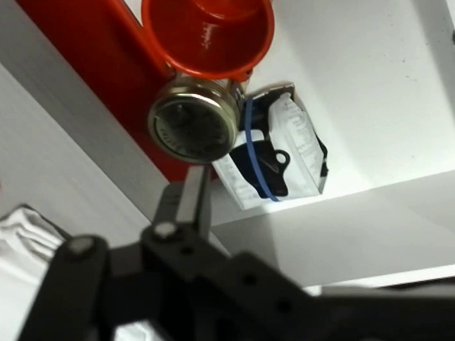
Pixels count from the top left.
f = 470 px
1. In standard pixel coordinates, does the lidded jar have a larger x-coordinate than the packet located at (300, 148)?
no
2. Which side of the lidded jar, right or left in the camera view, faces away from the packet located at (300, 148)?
left
